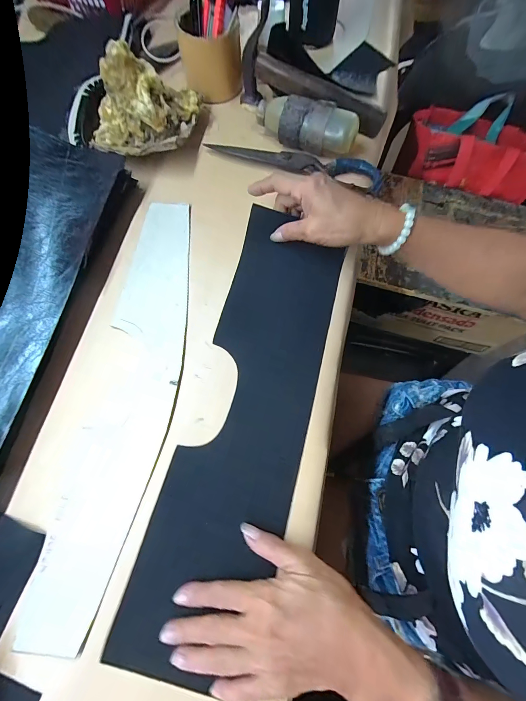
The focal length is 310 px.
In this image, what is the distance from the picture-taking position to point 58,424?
0.301 metres

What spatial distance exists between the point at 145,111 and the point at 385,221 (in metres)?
0.300

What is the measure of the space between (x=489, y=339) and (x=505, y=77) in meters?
0.476

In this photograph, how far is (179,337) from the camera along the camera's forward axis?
1.081 ft

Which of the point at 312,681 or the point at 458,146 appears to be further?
the point at 458,146

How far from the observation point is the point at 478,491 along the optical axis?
0.184m

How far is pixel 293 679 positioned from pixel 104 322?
34.0 cm

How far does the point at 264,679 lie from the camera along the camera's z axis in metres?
0.213

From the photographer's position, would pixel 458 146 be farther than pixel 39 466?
Yes

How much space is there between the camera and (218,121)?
43.0 cm

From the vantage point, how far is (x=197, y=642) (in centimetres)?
23.4

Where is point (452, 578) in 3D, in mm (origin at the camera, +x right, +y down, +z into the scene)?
(115, 138, 187)

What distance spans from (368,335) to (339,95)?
1.605 ft

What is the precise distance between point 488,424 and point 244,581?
21.4cm

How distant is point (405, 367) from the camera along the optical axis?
810 millimetres

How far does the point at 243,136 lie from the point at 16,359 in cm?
39.2

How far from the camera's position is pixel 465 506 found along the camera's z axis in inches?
7.48

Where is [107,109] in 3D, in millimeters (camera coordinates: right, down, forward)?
(-189, -292, 374)

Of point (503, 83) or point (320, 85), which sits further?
point (503, 83)

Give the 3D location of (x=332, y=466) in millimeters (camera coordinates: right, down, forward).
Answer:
(105, 177, 469)

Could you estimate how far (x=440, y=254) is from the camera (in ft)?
0.996

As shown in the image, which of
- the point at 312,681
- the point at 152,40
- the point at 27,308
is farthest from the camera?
the point at 152,40

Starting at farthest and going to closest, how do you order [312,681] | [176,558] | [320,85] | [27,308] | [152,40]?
[152,40] > [320,85] > [27,308] > [176,558] > [312,681]
